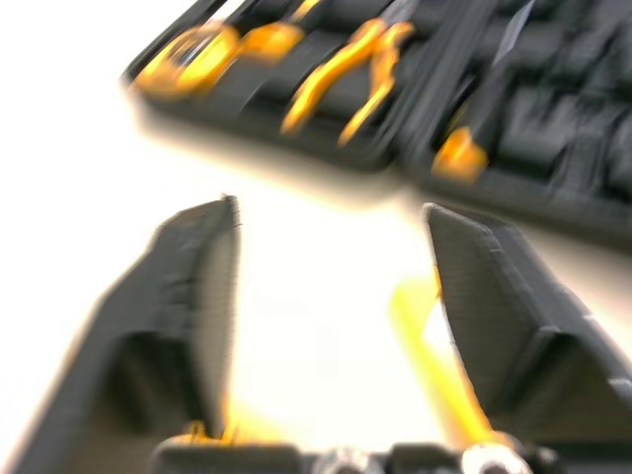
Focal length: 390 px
The distance from the camera to the point at (442, 47) is 227 millimeters.
In terms of distance to the camera, between the point at (498, 75) and the point at (382, 343) the larger belongs to the point at (498, 75).
As the crow flies, the point at (498, 75) to the point at (382, 343) is 159 millimeters.
The point at (442, 47) and the point at (525, 170) are 96 millimeters apart.
The camera is separated from the point at (327, 53) by 244 millimeters.
The point at (530, 370) lies at roughly 63 millimeters from the camera.
Depth-wise, of the point at (525, 170) and the point at (566, 307), the nearer is the point at (566, 307).
As the crow flies, the point at (530, 370) to the point at (327, 53) is 228 millimeters.
